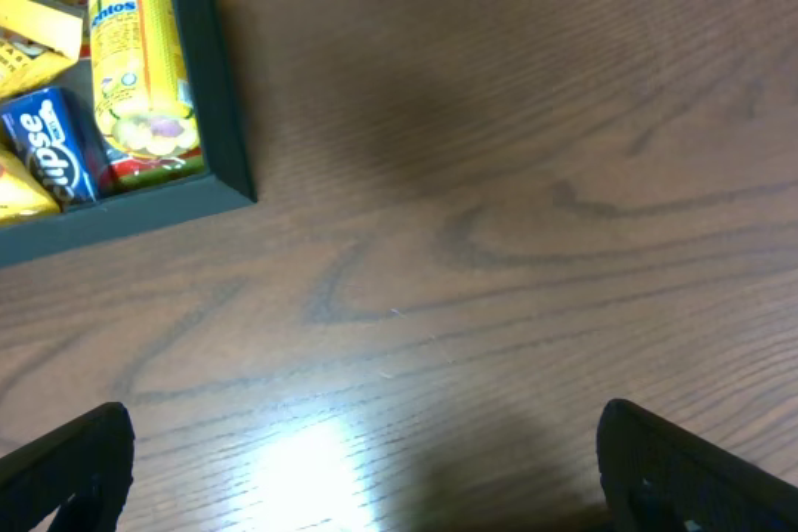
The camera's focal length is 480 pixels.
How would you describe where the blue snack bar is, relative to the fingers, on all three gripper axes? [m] left: 0.170 metres; up: 0.016 metres; forward: 0.197 metres
